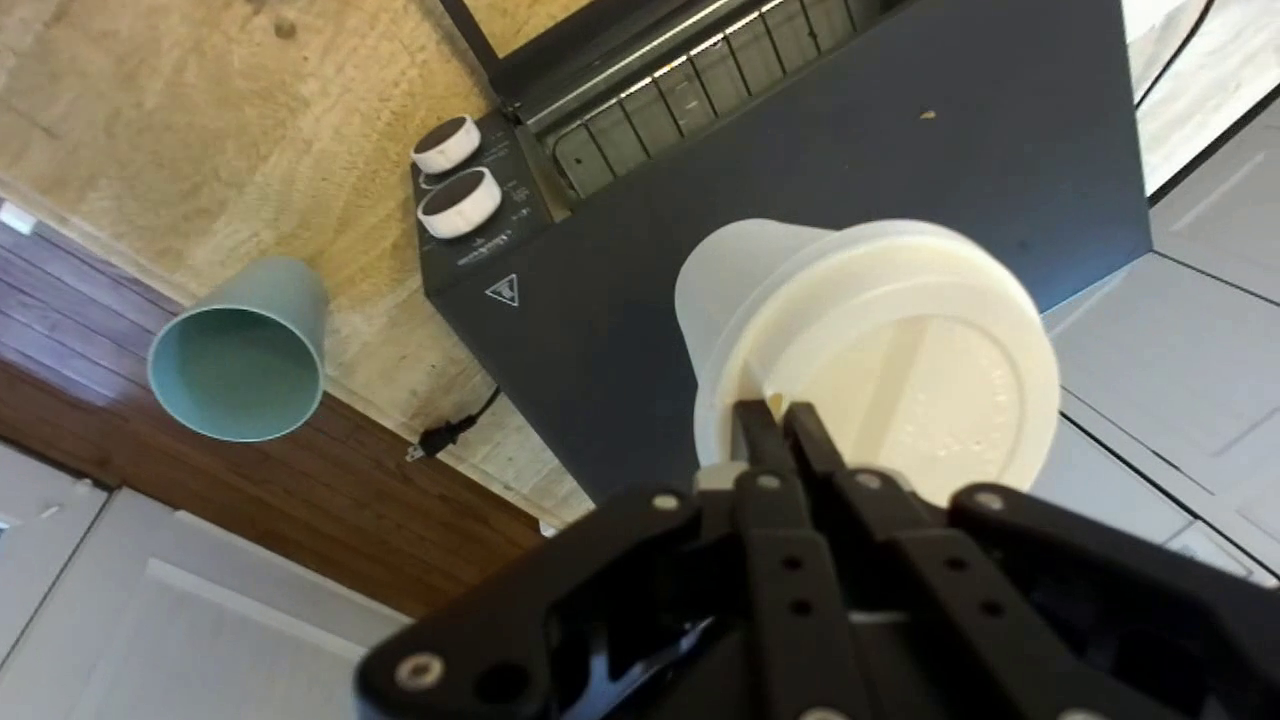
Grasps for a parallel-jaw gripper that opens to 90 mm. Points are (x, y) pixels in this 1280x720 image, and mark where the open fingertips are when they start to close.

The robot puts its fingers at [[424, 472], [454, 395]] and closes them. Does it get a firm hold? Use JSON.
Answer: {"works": true}

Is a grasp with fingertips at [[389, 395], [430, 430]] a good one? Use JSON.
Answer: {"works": false, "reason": "finger_hits_object"}

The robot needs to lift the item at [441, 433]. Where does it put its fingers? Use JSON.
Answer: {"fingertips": [[416, 416], [463, 442]]}

